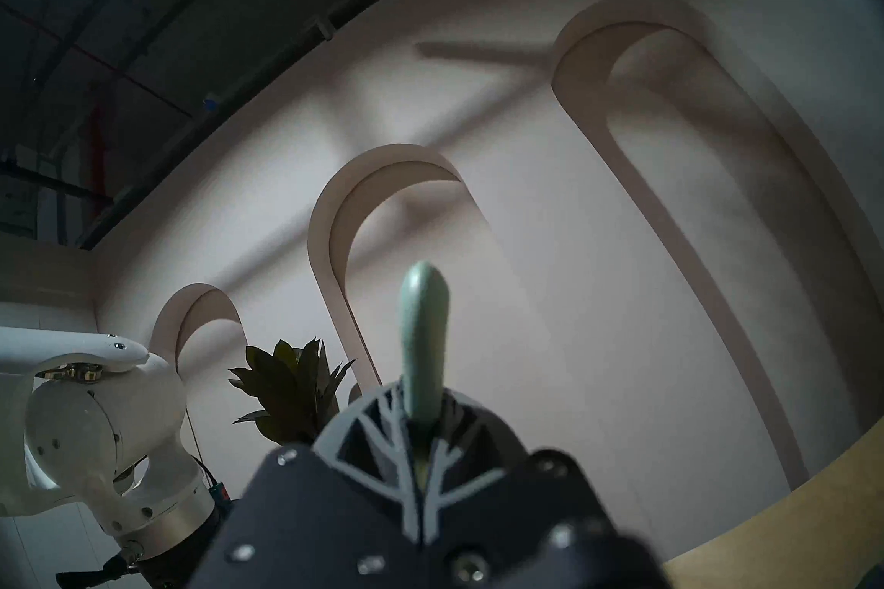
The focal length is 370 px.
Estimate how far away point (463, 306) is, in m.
1.656
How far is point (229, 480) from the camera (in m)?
1.956
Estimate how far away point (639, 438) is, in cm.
119.0
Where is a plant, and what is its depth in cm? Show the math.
Position in the image: (294, 384)
Edges: (263, 434), (306, 345)
Apparent span = sqrt((306 - 263)**2 + (434 - 345)**2) = 99 px
True span ~ 37.9 cm
Distance = focal length * true span / apparent span = 370 * 37.9 / 99 = 141.6 cm
